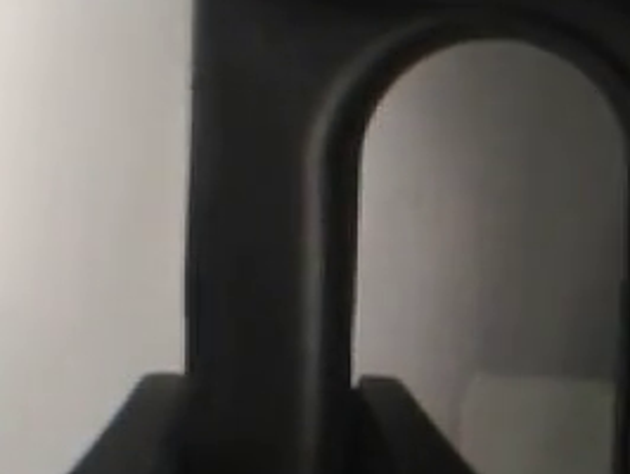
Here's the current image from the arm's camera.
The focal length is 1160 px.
Given 8 cm, is the surface at (107, 157) nearer the camera than that? Write 1 for yes and 0 for no.
0
Given 7 cm, is the surface at (53, 468) nearer the camera than that? Write 1 for yes and 0 for no.
0
Given 30 cm, is the surface at (62, 321) nearer the camera than that? Write 1 for yes and 0 for no.
1
Given 20 cm, is the surface at (13, 22) nearer the camera than that? Write 1 for yes and 0 for no.
1
Given 20 cm, is the surface at (221, 359) nearer the camera than that? Write 1 for yes and 0 for no.
1
Given 10 cm, is the surface at (432, 219) nearer the camera than that? Write 1 for yes and 0 for no.
0
How far off is the surface at (8, 3) from whoever took this picture? (Unit: cm) Roughly is fine. Reply in plain English.
It's 15 cm away.
